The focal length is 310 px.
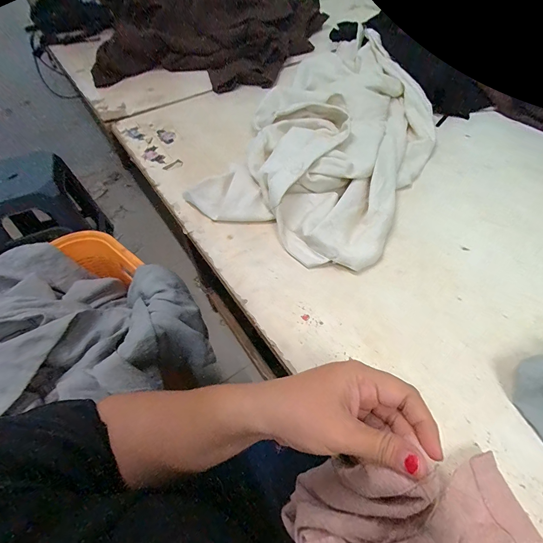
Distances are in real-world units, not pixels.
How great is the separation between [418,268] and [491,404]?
17.4cm

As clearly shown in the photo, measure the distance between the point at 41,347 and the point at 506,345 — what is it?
66.8cm

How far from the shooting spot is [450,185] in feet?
1.686

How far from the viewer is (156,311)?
56.1 cm

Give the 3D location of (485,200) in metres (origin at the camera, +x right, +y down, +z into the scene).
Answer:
(0.332, -0.111, 0.491)

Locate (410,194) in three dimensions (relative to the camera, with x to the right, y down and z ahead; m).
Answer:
(0.221, -0.122, 0.502)

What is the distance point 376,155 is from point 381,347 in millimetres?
303

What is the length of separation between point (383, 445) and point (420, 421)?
0.097 feet

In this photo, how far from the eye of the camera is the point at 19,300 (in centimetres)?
57.6

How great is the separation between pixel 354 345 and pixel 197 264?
86.3 centimetres

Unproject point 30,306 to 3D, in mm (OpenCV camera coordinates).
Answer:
(-436, 63, 565)

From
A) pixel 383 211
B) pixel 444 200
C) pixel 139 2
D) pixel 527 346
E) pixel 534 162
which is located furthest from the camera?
pixel 139 2

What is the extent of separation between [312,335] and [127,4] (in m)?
1.093

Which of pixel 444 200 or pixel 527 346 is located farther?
pixel 444 200

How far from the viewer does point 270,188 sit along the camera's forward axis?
458mm

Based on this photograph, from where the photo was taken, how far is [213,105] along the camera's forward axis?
73.7cm

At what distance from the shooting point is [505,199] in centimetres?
49.0

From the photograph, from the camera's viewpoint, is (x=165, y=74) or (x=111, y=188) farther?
(x=111, y=188)

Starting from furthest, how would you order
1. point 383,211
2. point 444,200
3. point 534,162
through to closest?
point 534,162
point 444,200
point 383,211

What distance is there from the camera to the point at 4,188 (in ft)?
3.648

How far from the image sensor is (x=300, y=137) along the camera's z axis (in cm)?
48.3

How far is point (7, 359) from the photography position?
0.500 m

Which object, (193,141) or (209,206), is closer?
(209,206)
